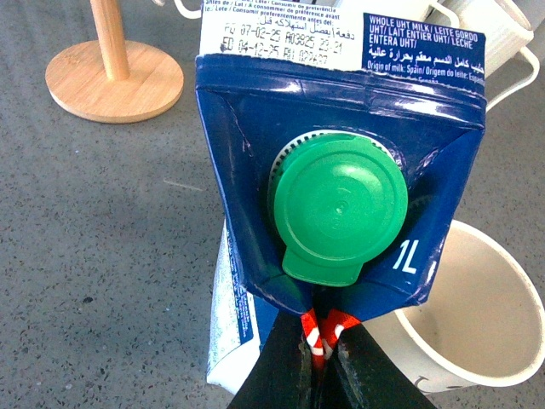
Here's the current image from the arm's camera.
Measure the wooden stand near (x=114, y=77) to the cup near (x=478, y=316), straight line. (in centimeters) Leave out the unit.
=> 37.2
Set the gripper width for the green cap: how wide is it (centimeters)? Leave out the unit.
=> 3.1
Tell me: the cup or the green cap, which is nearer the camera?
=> green cap
